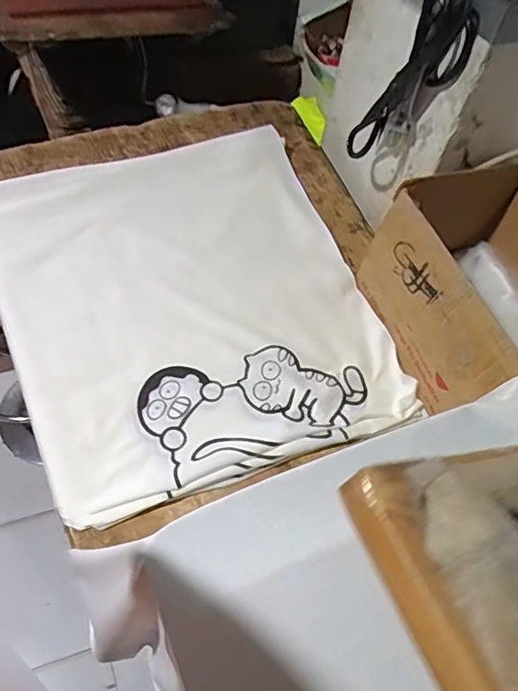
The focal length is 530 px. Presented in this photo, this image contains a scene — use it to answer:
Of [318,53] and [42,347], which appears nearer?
[42,347]

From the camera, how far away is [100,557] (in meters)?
0.51

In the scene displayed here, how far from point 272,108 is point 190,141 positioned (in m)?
0.19

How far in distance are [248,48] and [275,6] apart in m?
0.10

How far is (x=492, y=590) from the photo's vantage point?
0.740 ft

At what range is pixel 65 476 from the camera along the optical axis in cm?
63.8

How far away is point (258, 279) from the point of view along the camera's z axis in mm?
827

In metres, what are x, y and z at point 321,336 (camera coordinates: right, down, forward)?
(0.093, -0.008, 0.805)

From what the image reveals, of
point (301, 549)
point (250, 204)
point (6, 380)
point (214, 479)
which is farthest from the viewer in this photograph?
point (6, 380)

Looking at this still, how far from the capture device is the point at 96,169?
0.90m

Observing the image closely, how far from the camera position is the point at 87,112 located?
1256 millimetres

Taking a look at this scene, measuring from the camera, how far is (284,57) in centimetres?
135.6

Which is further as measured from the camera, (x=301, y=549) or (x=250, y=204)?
(x=250, y=204)

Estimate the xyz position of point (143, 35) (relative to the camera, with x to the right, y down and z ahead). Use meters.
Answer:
(-0.232, -0.598, 1.120)

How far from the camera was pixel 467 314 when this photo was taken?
2.175 feet

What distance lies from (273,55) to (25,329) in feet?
3.13

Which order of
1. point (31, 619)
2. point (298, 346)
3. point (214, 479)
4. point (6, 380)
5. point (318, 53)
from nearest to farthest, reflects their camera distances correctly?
point (214, 479), point (298, 346), point (318, 53), point (31, 619), point (6, 380)

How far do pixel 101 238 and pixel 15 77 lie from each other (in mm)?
1432

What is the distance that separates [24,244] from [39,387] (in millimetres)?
243

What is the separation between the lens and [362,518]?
0.829 ft

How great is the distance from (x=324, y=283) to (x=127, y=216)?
33.0cm

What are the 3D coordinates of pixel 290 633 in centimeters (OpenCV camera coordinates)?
(2.6, 24.2, 41.3)

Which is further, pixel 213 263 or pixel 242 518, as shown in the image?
pixel 213 263
